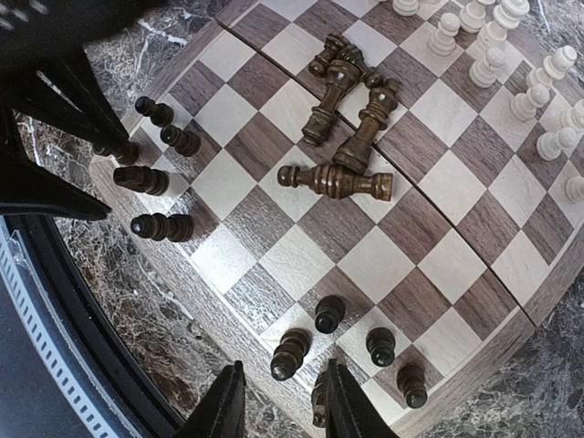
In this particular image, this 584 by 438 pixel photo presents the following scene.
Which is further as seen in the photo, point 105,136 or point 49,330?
point 49,330

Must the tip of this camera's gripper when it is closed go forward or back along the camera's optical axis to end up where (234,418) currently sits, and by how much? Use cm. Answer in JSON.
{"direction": "back", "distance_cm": 1.7}

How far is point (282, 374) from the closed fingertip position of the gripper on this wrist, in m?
0.034

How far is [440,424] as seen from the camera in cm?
16.5

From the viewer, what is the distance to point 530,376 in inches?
5.98

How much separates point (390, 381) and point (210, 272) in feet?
0.395

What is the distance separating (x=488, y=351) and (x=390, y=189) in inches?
4.34

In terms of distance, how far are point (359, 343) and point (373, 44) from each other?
17.1 centimetres

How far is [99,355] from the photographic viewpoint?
22.4 cm

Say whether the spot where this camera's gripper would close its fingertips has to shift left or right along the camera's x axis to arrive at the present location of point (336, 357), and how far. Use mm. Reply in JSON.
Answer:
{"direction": "right", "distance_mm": 29}

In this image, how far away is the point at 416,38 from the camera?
155 millimetres

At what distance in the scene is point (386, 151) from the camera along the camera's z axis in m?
0.157

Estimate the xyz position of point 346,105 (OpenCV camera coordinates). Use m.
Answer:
(0.035, -0.063, 0.162)

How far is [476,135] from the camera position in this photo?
5.76 inches

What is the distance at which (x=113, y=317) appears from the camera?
0.725ft

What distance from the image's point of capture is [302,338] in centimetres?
15.5

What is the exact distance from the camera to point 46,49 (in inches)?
3.05

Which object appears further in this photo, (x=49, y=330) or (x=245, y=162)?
(x=49, y=330)

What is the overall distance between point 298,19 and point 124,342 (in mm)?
269

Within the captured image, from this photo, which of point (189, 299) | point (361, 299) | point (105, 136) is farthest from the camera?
point (189, 299)

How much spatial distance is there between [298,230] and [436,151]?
3.40 inches

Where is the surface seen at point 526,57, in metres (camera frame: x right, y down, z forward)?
(0.155, -0.103, 0.139)

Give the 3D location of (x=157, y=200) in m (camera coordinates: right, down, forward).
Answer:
(-0.080, -0.012, 0.187)

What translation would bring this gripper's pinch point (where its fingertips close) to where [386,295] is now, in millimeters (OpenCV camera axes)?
(53, -12, 61)

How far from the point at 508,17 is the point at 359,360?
0.203 metres

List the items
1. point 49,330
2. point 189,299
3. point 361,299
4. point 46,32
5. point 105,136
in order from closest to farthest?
1. point 46,32
2. point 105,136
3. point 361,299
4. point 189,299
5. point 49,330

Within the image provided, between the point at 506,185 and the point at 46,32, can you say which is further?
the point at 506,185
